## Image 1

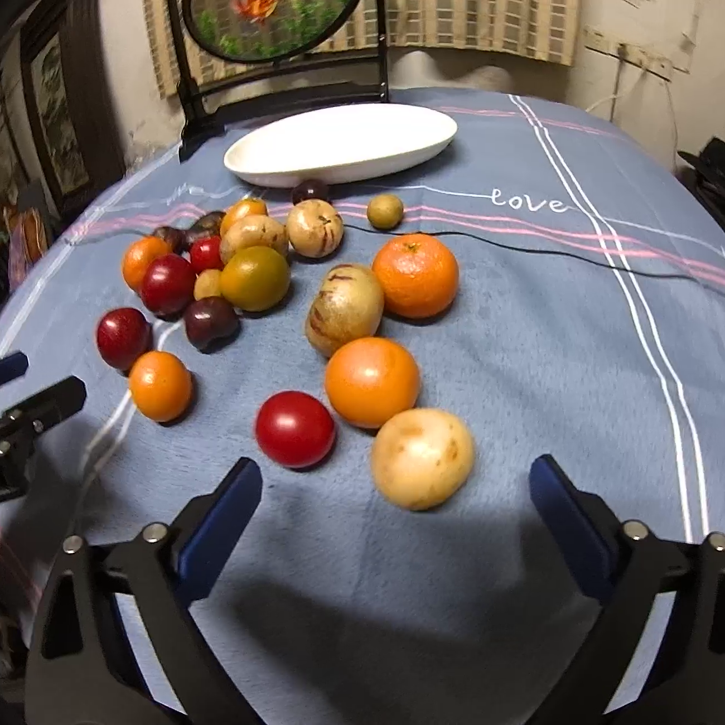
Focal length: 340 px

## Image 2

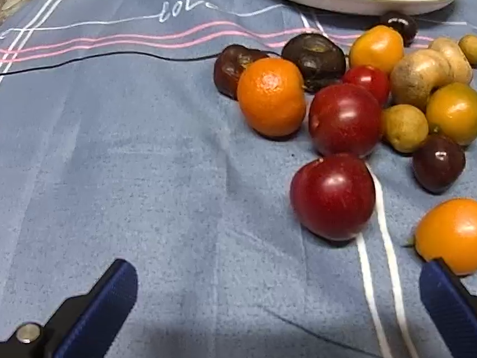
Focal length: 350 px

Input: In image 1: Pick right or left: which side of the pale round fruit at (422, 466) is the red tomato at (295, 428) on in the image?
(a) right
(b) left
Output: b
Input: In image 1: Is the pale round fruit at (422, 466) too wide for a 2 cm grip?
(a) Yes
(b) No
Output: a
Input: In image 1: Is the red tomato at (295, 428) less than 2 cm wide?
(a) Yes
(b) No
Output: b
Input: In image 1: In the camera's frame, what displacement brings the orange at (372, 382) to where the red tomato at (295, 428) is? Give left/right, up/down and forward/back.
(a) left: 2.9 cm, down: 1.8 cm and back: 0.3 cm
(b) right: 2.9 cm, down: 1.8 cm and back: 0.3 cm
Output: a
